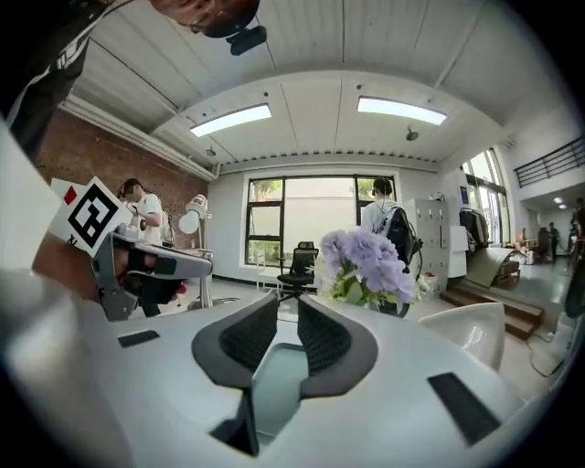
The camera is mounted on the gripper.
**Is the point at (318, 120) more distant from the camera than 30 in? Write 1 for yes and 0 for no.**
1

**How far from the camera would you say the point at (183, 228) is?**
Approximately 0.304 m.

